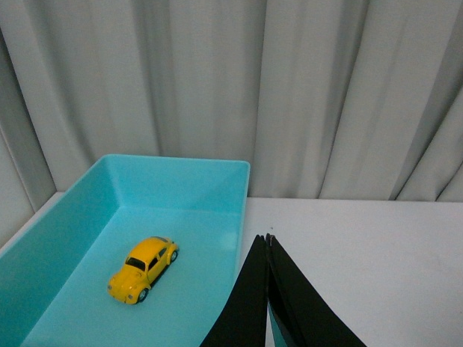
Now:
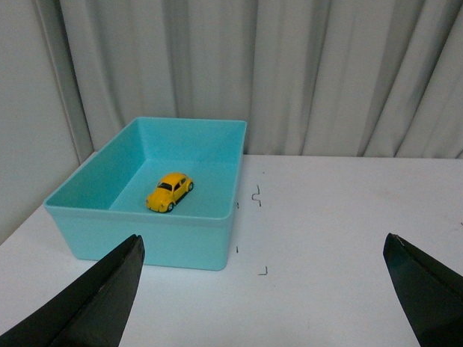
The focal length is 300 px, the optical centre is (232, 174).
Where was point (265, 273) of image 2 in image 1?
hidden
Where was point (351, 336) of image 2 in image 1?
out of view
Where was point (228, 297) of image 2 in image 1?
hidden
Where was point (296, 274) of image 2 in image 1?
hidden
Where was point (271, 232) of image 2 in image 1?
hidden
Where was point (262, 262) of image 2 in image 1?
hidden
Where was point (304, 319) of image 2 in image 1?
hidden
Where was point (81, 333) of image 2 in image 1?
on the gripper
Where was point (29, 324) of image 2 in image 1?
on the gripper
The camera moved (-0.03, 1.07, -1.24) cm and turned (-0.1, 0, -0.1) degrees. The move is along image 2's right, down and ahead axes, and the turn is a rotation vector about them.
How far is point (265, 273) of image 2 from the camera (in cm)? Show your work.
In image 1: hidden, so can't triangulate
Depth by eye ≈ 40.7 cm
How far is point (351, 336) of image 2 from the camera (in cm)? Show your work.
In image 1: out of view, so can't triangulate
Depth by eye ≈ 33.6 cm
